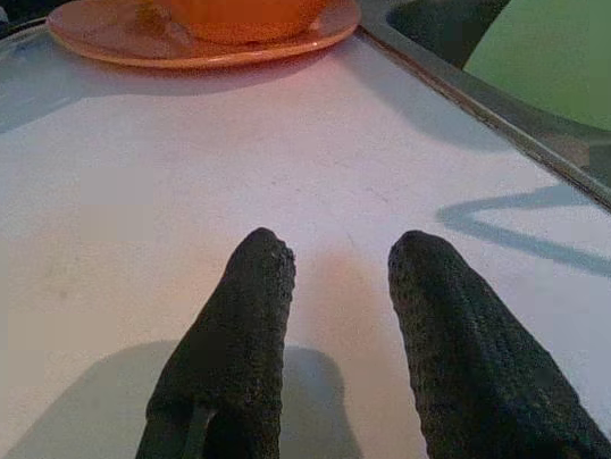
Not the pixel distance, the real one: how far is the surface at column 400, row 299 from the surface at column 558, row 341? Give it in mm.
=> 55
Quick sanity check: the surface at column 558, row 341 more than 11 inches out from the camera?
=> No
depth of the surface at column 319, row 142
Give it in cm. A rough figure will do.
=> 21
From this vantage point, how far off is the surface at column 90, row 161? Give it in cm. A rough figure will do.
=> 20
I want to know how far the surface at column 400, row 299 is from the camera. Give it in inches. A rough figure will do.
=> 4
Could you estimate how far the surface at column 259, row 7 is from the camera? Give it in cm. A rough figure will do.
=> 27
